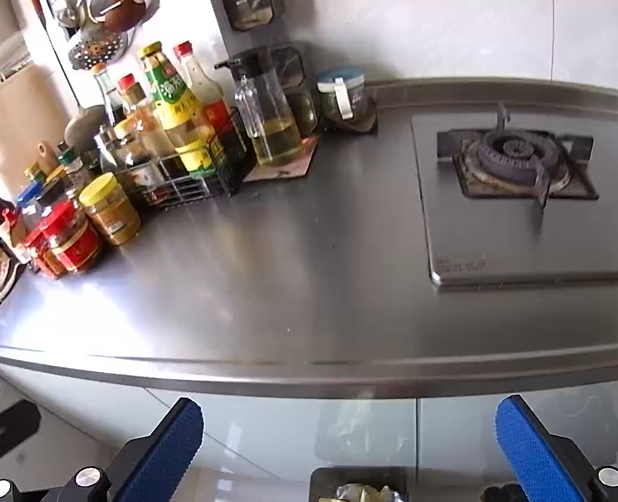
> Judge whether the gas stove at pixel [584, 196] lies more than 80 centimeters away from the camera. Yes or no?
No
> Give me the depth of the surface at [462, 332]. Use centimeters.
That's 29.5 centimeters.
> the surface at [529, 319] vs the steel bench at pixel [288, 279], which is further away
It would be the steel bench at pixel [288, 279].
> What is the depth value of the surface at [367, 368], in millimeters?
Maybe 295 millimeters.
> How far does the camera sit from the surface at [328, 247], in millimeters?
Somewhere near 418 millimeters.
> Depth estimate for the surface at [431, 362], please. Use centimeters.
It's 28.3 centimeters away.
